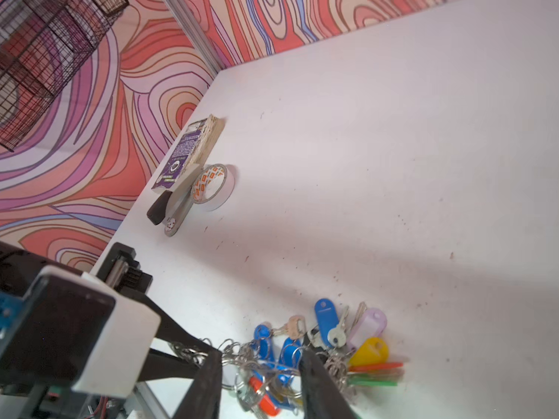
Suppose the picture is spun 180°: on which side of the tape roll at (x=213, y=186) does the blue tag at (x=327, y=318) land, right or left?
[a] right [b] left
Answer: [b]
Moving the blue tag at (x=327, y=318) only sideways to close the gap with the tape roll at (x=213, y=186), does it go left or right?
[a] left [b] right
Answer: [a]
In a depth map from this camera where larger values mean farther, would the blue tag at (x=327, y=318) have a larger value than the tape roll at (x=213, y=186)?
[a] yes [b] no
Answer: [b]
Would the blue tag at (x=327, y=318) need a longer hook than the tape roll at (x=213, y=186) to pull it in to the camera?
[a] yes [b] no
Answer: [b]
